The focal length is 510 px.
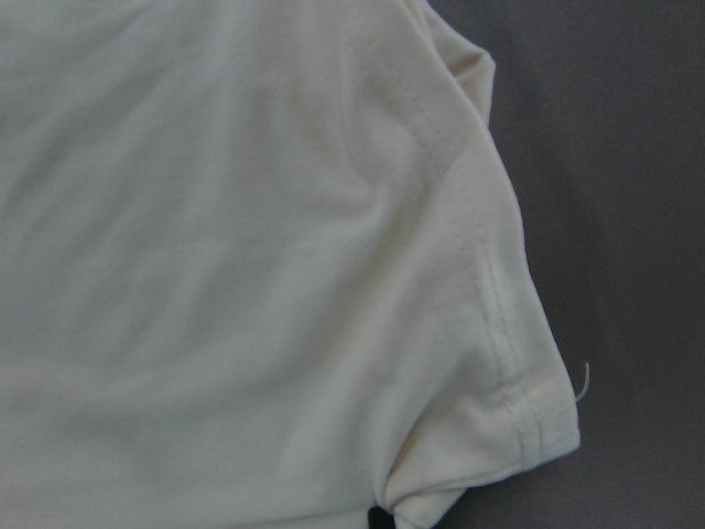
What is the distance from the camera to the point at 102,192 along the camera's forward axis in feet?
0.501

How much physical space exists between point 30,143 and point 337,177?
9.2 centimetres

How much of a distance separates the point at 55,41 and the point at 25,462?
0.126 metres

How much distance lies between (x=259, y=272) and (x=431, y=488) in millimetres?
79

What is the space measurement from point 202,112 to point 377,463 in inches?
4.47

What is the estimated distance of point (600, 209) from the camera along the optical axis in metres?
0.156

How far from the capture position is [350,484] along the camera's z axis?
5.69 inches

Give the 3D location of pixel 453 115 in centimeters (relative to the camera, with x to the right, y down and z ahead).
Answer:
(2.8, -4.2, 14.6)

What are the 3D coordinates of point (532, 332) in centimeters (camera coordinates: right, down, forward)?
(5.1, 2.0, 14.4)

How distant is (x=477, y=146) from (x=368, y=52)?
4.2cm

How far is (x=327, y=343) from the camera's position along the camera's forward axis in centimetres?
14.8

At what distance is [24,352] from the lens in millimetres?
155

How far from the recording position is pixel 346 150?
15.0 centimetres

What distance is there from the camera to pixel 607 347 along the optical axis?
157 mm

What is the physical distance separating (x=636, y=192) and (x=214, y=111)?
13.0cm

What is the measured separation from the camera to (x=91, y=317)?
6.06 inches

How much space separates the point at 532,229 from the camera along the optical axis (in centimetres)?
15.6

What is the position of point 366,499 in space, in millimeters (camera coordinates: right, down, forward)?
(4, 68, 146)
